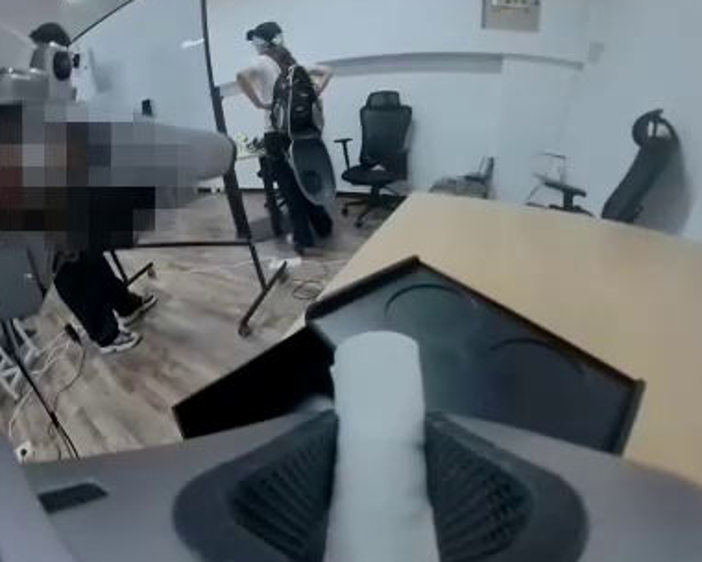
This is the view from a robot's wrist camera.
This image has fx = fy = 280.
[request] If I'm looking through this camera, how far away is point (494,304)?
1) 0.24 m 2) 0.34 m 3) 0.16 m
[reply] 1
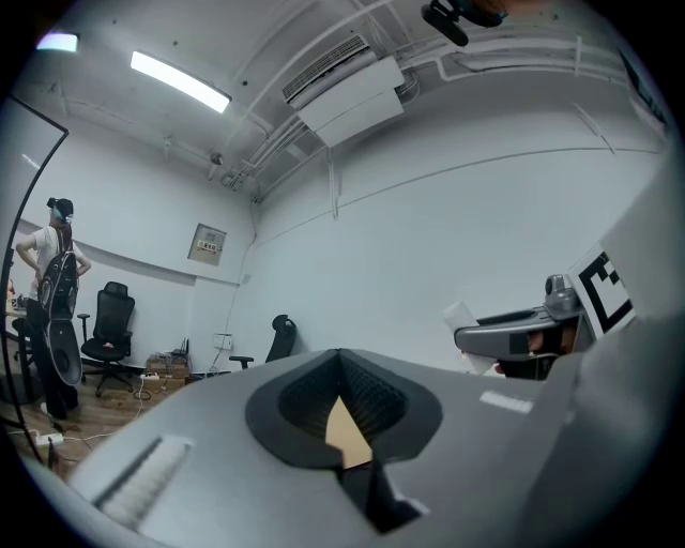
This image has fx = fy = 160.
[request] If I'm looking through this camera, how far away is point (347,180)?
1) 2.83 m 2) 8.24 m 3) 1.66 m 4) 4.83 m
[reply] 3
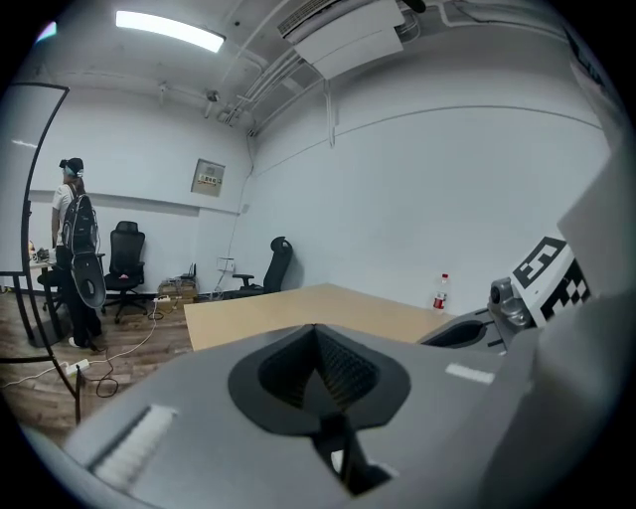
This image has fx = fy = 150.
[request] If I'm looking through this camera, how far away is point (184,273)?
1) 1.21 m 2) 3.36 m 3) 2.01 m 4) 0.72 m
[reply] 3
